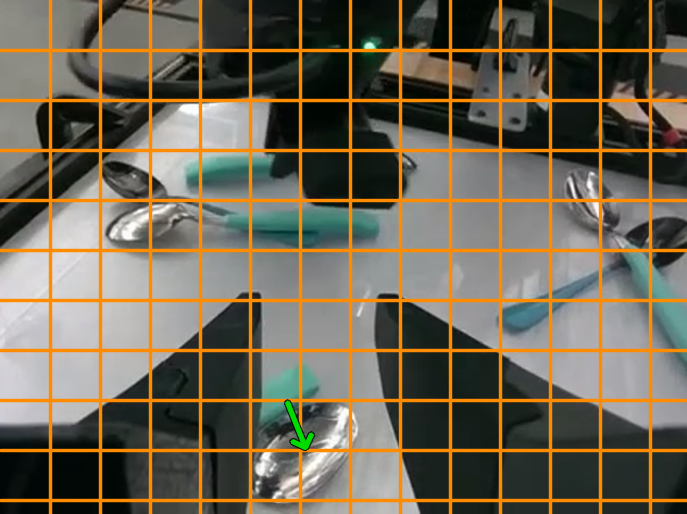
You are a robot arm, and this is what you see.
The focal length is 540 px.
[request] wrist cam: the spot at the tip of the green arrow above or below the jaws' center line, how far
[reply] down by 131 millimetres
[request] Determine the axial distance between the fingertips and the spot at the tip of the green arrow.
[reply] 104 millimetres
